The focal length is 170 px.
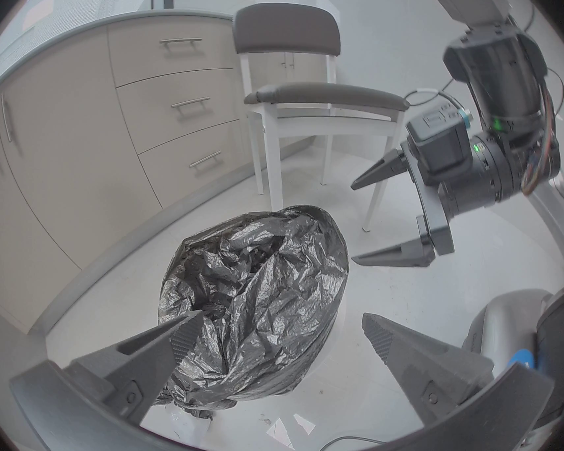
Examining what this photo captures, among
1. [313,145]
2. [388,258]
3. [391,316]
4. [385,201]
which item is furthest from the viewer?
[313,145]

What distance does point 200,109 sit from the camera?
0.52 meters

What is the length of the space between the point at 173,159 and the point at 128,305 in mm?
515

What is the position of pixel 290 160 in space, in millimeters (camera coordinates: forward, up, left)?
(1124, 441, -56)

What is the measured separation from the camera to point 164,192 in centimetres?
54.5

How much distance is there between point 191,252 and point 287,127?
0.922 feet

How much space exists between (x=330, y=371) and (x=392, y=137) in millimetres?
584

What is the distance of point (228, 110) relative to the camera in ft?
2.01

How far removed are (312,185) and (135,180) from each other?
2.496 ft

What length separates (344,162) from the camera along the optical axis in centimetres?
108.8

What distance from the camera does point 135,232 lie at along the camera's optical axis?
537 millimetres

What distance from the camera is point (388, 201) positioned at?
74.9cm

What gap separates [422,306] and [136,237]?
1016 millimetres

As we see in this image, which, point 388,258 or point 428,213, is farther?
point 388,258

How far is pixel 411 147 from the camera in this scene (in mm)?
122

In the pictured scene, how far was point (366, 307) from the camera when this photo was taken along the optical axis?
0.39 meters

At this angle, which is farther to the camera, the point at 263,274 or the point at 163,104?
the point at 163,104

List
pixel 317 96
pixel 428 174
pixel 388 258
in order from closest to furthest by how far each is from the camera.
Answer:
pixel 428 174 < pixel 388 258 < pixel 317 96

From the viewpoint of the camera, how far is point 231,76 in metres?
0.54

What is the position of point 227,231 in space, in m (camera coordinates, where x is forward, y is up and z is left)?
(0.249, -0.009, 0.082)

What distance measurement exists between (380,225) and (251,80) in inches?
33.39

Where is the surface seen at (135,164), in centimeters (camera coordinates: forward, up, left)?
(42.1, 20.0, 46.4)

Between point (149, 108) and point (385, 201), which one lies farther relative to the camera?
point (385, 201)
